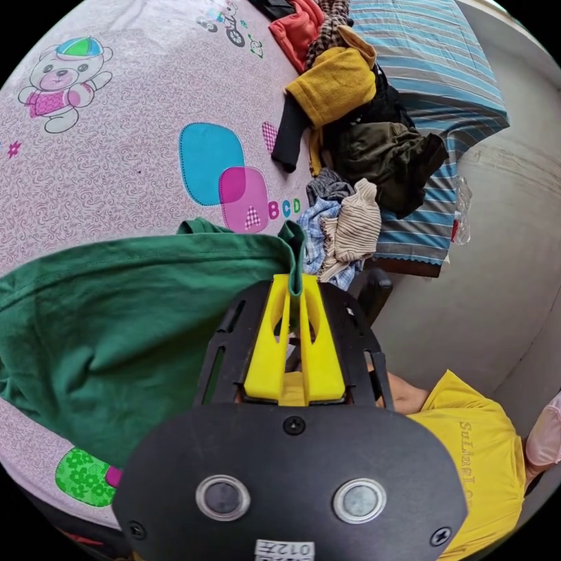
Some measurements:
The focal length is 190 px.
Prompt: In this image, is point (344, 329) over 0.04m away from the camera? Reply YES or NO.
Response: YES.

Prompt: Is point (410, 349) more than 0.8m from where the picture was taken? Reply YES or NO.
Response: YES.

Prompt: Based on this photo, what's the distance between point (430, 162) and point (410, 349), in m?
Response: 1.843m.

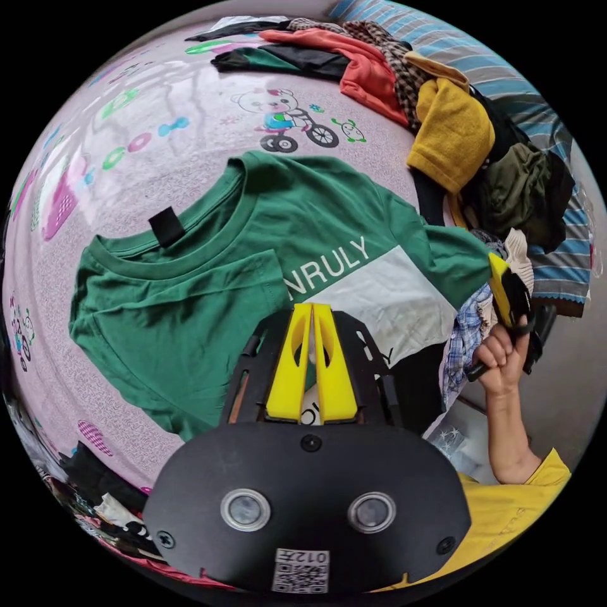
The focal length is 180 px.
Prompt: In this image, is point (422, 366) over 0.12m away from the camera? Reply YES or NO.
Response: YES.

Prompt: Is point (245, 219) more than 0.3m from where the picture was taken? Reply YES or NO.
Response: NO.

Prompt: Based on this photo, what's the distance between point (282, 205) and point (401, 199), in m?
Response: 0.198m.

